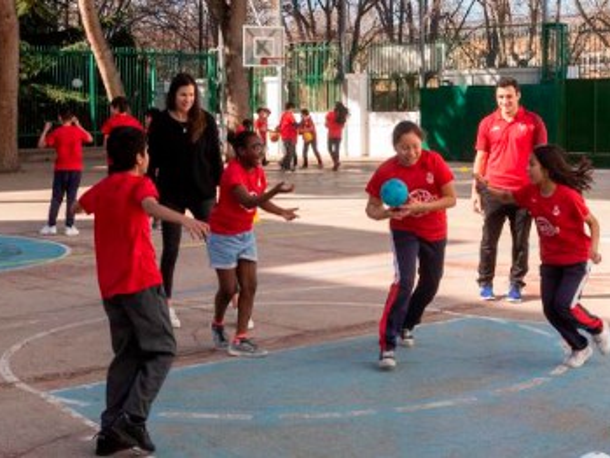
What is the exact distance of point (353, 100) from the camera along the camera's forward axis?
35.8m

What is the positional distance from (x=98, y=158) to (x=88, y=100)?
164cm

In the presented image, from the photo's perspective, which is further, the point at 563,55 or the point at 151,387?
the point at 563,55

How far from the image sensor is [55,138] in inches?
601

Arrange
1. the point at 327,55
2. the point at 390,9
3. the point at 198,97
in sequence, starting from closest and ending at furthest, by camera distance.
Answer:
1. the point at 198,97
2. the point at 327,55
3. the point at 390,9

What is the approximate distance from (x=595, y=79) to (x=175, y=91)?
2226 centimetres

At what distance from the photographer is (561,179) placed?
763 centimetres

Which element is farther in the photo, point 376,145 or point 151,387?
point 376,145

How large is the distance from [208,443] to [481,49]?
28473 millimetres

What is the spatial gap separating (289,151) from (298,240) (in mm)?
15281

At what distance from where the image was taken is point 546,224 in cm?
765

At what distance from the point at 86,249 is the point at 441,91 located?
2038 centimetres

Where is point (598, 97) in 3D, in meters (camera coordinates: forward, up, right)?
(29.88, 3.01, 6.68)

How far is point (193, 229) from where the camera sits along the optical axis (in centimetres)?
623

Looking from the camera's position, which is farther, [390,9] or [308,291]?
[390,9]

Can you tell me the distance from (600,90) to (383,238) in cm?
1638

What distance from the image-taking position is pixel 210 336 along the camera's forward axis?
352 inches

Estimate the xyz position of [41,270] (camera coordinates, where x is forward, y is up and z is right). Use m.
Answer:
(12.44, -0.37, -2.39)

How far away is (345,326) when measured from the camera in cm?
923

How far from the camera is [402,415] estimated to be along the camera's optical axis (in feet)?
21.5

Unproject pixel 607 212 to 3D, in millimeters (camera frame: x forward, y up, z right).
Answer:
(17884, 227, 4118)

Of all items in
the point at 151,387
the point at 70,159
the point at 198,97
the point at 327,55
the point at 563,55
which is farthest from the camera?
the point at 327,55

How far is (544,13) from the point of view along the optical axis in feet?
106
